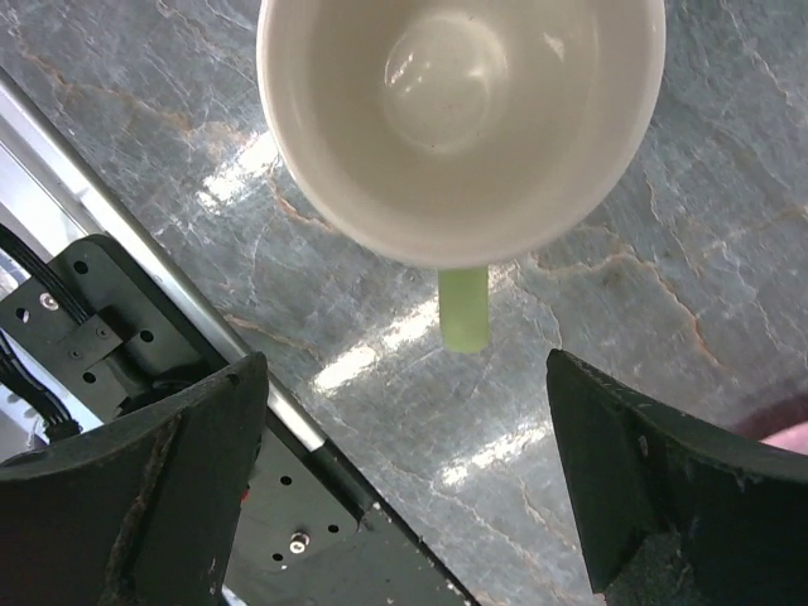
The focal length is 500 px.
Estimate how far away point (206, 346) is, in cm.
23.9
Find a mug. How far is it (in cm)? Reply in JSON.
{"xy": [452, 131], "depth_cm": 19.4}
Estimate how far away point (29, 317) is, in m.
0.227
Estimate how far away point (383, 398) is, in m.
0.248
